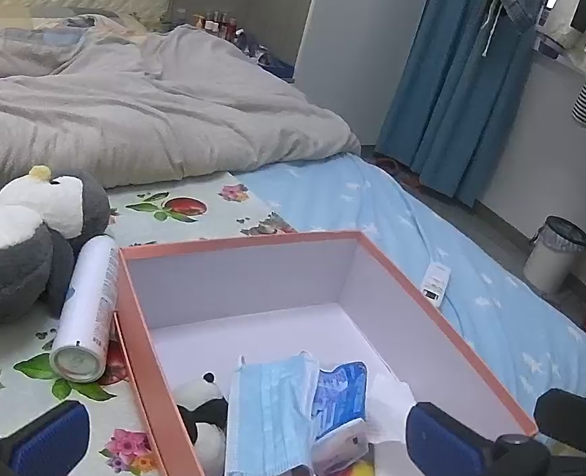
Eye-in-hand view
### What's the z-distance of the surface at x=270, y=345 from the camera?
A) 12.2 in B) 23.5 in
B

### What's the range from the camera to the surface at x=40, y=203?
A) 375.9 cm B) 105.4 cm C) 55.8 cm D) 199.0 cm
C

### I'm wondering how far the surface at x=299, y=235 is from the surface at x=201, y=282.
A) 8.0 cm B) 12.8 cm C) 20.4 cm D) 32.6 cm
B

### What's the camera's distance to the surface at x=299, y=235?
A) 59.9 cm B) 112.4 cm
A

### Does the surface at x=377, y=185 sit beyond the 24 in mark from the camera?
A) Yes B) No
A

